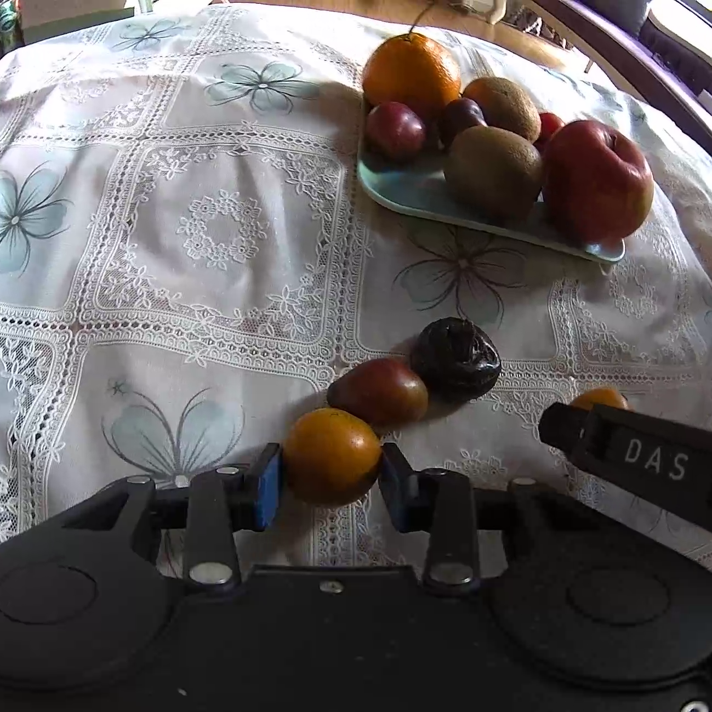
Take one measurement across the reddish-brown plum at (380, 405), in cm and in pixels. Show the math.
Physical size: about 3.1 cm
Opposite edges: (363, 362), (391, 431)
Size in the image = sqrt((391 - 363)^2 + (431 - 362)^2) = 74 px
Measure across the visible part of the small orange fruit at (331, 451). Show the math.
Physical size: about 3.5 cm
Opposite edges: (318, 506), (342, 411)
Size in the image = sqrt((342 - 318)^2 + (506 - 411)^2) = 98 px
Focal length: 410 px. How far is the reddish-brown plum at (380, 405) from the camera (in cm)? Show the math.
Distance from the camera = focal length * physical size / size in the image = 410 * 3.1 / 74 = 17.2 cm
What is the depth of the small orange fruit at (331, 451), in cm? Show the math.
Distance from the camera = focal length * physical size / size in the image = 410 * 3.5 / 98 = 14.6 cm
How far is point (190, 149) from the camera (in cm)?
20.5
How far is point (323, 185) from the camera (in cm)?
21.0
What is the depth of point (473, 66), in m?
0.315
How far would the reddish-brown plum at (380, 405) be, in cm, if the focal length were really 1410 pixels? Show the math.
Distance from the camera = focal length * physical size / size in the image = 1410 * 3.1 / 74 = 59.1 cm
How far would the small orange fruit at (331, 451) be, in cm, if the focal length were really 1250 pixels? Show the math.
Distance from the camera = focal length * physical size / size in the image = 1250 * 3.5 / 98 = 44.6 cm
